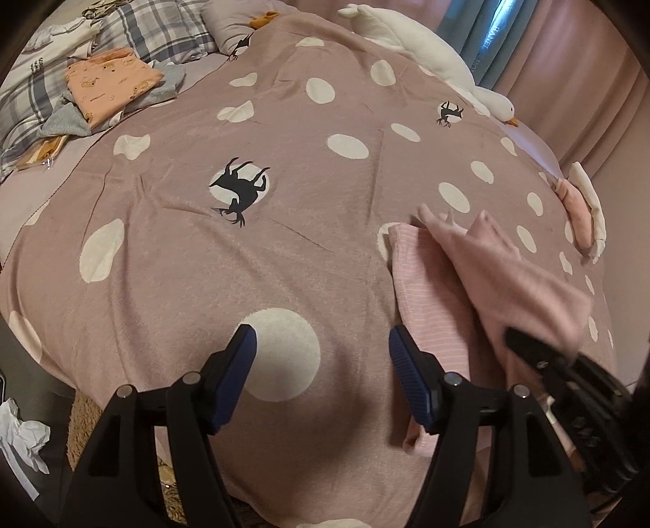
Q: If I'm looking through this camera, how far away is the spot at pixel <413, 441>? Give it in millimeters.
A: 146mm or so.
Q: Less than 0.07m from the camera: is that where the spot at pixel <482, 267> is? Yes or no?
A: No
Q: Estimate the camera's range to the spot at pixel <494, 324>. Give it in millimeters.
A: Approximately 150mm.
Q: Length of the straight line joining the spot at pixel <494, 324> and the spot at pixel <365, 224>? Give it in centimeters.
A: It's about 16.8cm.
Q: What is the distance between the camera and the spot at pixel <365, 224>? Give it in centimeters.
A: The spot at pixel <365, 224> sits about 26.8cm away.
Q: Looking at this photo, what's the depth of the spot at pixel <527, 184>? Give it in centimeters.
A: 47.7cm or so.
